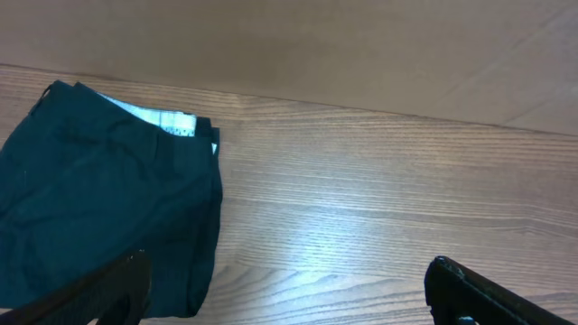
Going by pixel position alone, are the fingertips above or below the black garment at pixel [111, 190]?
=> Below.
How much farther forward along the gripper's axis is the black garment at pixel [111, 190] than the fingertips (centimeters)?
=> 23 centimeters.
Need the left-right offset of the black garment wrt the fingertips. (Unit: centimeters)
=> Left: 22 centimeters.
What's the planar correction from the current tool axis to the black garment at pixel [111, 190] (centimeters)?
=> Left: 22 centimeters, down: 11 centimeters.
